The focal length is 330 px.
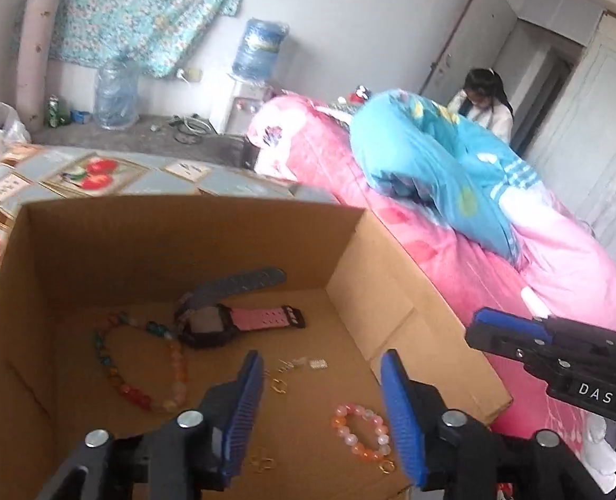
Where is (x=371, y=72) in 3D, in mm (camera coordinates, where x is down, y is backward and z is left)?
(-1316, -2099, -444)

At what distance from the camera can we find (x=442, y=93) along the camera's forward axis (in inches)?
91.65

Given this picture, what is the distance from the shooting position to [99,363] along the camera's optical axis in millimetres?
205

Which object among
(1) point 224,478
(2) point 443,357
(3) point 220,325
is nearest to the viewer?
(1) point 224,478

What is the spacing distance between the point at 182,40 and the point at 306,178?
156.6cm

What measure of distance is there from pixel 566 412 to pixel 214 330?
451mm

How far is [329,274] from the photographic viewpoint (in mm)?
354

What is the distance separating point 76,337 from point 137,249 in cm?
9.3

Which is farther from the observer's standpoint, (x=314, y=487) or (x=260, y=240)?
(x=260, y=240)

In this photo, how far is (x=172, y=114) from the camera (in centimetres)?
184.1

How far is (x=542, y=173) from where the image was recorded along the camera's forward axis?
2169 mm

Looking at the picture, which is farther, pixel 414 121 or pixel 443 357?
pixel 414 121

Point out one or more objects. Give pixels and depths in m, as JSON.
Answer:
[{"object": "cardboard box", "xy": [184, 239], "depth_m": 0.246}]

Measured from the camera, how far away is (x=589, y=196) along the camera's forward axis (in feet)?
5.878

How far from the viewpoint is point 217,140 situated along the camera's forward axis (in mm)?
1786

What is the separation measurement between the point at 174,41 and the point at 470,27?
7.261 ft

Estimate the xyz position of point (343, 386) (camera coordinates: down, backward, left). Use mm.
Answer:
(125, -276, -32)

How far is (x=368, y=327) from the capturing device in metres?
0.311
